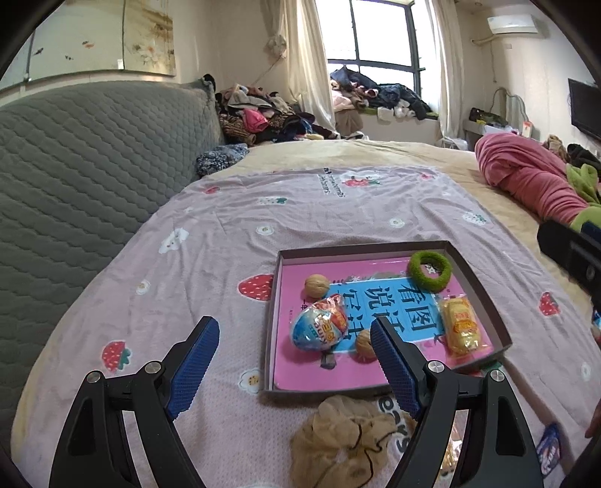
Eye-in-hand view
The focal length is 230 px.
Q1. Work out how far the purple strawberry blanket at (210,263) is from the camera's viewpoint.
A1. approximately 40.3 cm

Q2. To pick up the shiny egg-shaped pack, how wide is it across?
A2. approximately 6.3 cm

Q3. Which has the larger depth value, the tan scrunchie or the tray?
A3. the tray

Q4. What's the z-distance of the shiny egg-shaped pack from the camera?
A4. approximately 23.3 cm

